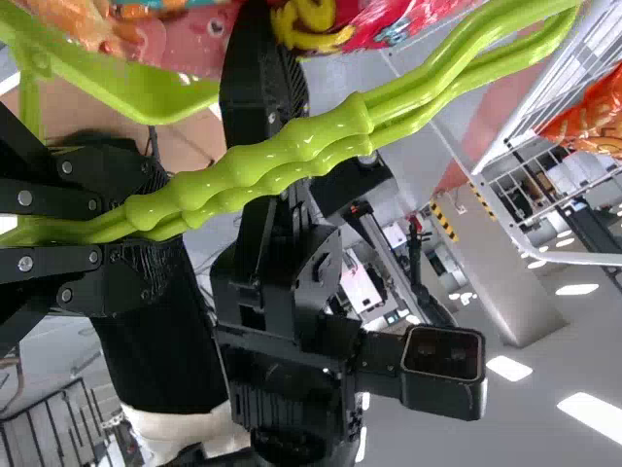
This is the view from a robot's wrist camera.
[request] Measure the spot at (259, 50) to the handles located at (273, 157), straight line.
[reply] It comes to 7.1 cm.
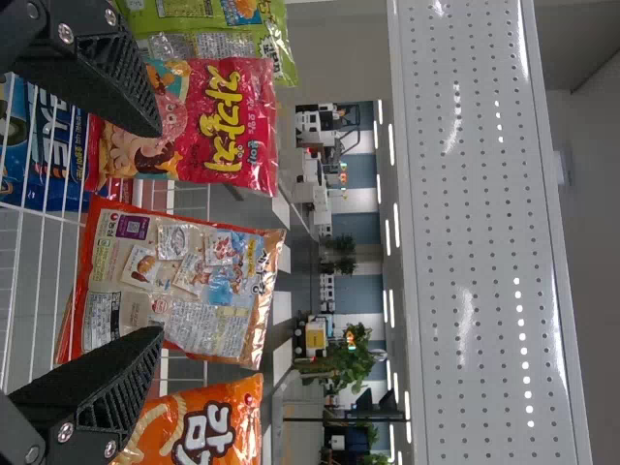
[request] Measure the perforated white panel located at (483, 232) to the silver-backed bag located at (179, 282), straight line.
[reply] It comes to 35.5 cm.
